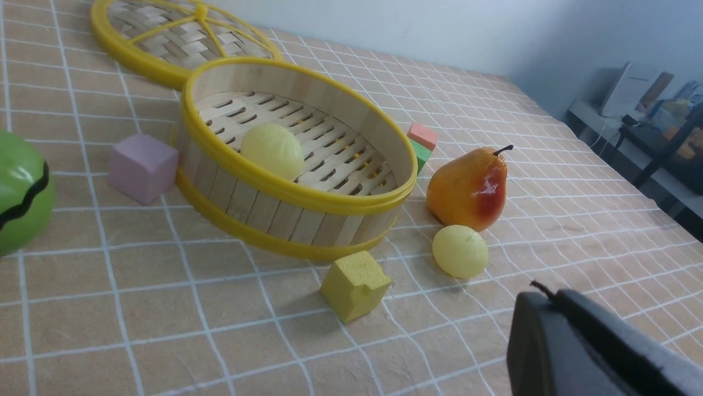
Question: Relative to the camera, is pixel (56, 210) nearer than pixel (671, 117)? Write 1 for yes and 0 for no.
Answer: 1

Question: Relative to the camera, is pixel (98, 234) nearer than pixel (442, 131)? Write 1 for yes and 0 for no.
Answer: 1

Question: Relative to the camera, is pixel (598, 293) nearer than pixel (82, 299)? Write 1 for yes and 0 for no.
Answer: 0

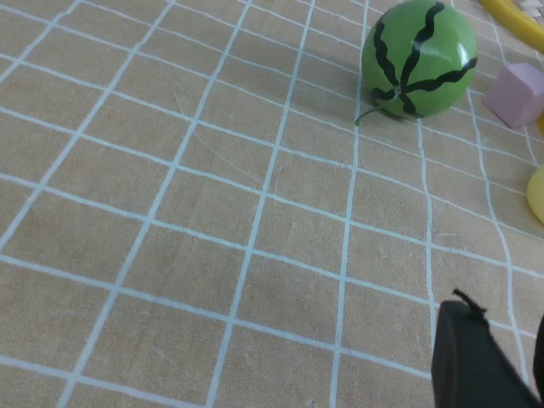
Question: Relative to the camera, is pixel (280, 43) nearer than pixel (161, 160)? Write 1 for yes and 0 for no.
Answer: 0

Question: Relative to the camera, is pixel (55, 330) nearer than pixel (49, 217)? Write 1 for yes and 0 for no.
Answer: 1

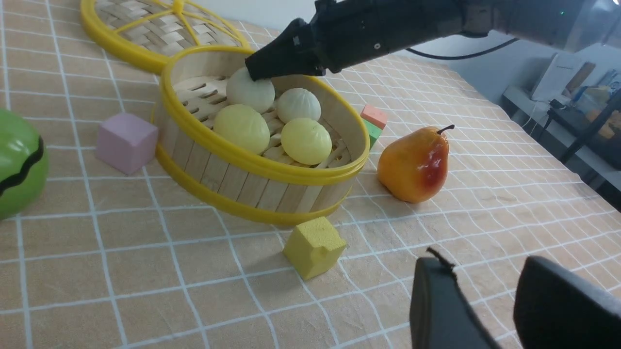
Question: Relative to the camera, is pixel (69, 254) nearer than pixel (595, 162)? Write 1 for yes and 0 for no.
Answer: 1

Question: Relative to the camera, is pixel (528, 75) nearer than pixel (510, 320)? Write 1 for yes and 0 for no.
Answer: 0

